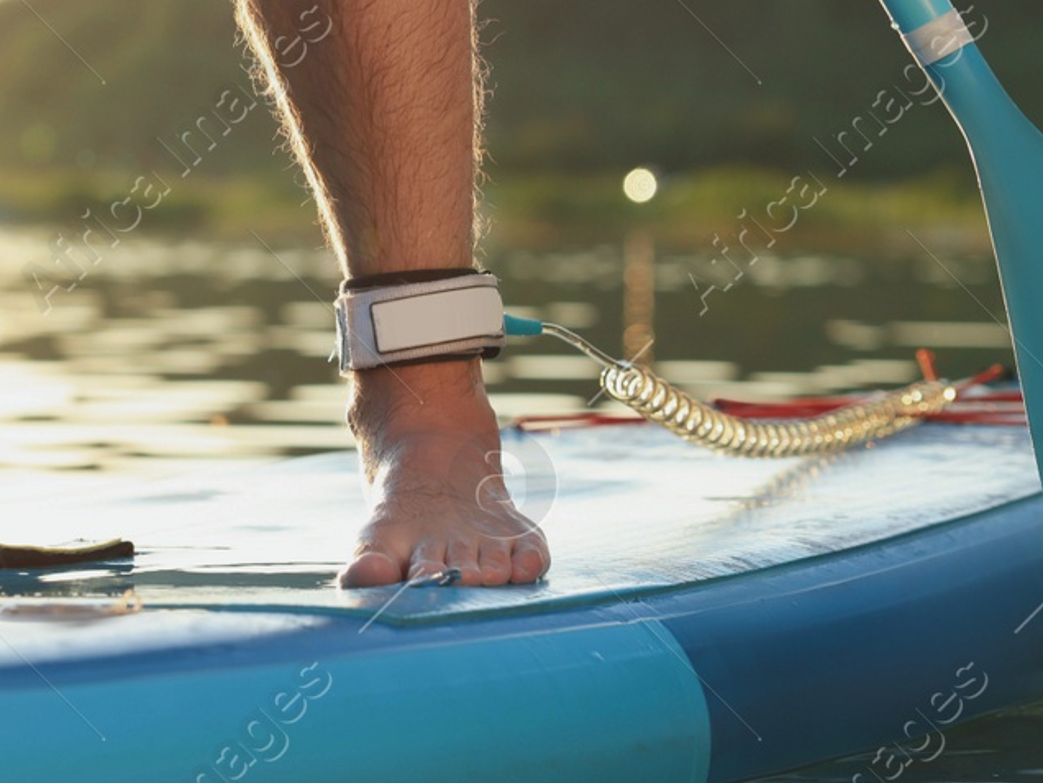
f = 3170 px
| the coiled leash distance from lens | 2.00 meters |
| the small object on board range from camera | 1.98 meters |
| point-to-point distance the coiled leash seen at (484, 332)–the small object on board seen at (40, 555) | 0.31 meters |
